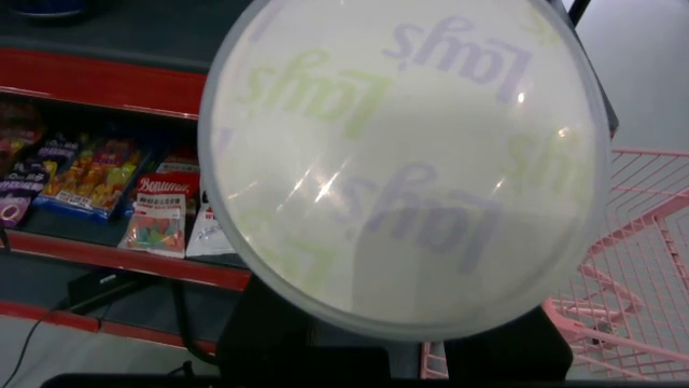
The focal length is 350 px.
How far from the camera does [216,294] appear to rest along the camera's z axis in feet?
3.342

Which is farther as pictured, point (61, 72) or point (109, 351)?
point (109, 351)

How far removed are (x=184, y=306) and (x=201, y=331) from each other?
8.9 cm

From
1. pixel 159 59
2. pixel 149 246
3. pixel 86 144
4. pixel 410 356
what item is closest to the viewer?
pixel 159 59

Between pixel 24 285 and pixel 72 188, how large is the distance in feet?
1.824

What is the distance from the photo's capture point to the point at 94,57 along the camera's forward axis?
312 millimetres

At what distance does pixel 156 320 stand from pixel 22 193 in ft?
1.514

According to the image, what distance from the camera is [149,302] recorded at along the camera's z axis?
3.283 feet

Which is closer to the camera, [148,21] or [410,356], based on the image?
[148,21]

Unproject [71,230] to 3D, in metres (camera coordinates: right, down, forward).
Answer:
(-0.523, 0.068, 0.678)

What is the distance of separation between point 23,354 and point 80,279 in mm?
242

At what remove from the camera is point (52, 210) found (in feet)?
2.284

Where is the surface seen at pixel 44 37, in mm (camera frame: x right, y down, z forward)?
(-272, -144, 321)

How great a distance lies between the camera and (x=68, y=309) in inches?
38.04

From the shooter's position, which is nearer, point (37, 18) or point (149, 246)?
point (37, 18)

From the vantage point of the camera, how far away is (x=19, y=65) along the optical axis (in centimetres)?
32.1

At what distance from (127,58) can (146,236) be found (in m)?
0.441

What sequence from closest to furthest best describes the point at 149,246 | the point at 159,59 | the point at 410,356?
the point at 159,59, the point at 149,246, the point at 410,356

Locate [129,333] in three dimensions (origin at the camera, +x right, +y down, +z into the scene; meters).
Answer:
(-0.594, 0.388, 0.980)

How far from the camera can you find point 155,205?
0.677m

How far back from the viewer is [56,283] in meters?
1.006

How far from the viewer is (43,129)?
0.813 meters

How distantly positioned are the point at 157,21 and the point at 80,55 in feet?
0.260
